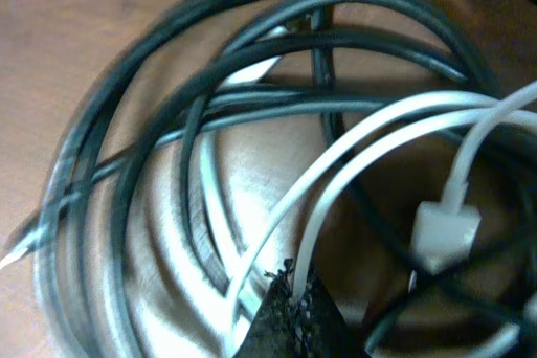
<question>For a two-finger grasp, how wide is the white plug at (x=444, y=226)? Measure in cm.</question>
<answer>1.5 cm</answer>
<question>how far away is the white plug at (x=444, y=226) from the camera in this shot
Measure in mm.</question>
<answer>Around 87 mm.</answer>
